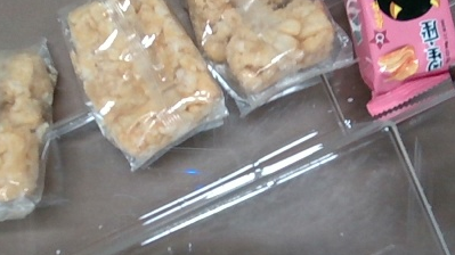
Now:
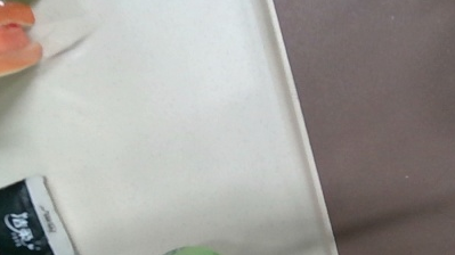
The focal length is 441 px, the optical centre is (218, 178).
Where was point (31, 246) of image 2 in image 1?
out of view
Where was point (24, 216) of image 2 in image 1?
out of view
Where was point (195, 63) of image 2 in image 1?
out of view
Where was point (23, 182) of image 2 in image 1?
out of view
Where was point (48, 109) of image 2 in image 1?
out of view
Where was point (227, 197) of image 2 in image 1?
out of view
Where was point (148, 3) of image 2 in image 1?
out of view
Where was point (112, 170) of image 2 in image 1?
out of view
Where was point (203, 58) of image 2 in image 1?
out of view
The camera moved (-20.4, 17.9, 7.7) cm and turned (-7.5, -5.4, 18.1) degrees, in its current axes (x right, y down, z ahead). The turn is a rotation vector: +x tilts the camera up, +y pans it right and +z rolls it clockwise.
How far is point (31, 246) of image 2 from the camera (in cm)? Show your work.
In image 1: out of view, so can't triangulate
Depth ≈ 23.9 cm
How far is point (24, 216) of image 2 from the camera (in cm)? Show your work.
In image 1: out of view, so can't triangulate
Depth ≈ 23.7 cm
